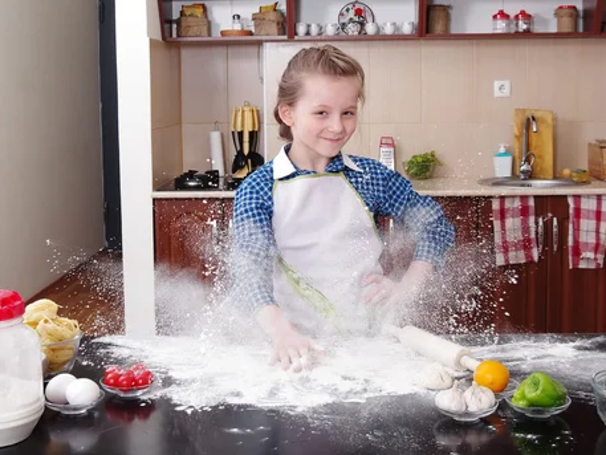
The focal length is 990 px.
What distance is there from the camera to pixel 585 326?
4.33 metres

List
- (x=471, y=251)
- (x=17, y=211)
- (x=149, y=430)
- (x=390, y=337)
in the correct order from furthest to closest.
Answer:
(x=17, y=211) > (x=471, y=251) > (x=390, y=337) > (x=149, y=430)

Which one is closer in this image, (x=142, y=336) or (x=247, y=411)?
(x=247, y=411)

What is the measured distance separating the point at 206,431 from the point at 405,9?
3.49 metres

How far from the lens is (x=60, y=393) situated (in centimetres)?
162

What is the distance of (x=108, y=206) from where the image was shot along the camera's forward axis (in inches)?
301

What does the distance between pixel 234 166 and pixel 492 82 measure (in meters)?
1.30

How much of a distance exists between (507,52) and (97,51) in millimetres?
3752

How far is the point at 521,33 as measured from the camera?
14.9ft

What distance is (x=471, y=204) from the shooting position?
4.22 m

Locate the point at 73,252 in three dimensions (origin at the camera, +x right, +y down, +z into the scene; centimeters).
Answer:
(-162, 18, 702)

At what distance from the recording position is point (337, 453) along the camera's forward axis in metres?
1.41

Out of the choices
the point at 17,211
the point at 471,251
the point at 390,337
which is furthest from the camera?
the point at 17,211

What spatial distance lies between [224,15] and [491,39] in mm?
1268

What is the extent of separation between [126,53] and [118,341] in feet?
8.20

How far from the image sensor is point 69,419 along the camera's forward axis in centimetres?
158

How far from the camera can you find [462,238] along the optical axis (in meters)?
4.24

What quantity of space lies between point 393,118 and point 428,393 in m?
3.18

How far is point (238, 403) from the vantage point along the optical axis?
163cm

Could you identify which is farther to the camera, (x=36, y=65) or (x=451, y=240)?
(x=36, y=65)

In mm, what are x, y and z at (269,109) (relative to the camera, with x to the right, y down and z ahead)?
(-158, -561, 4712)

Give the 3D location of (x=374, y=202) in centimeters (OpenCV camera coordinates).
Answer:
(18, -6, 244)

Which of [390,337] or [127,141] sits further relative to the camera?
[127,141]
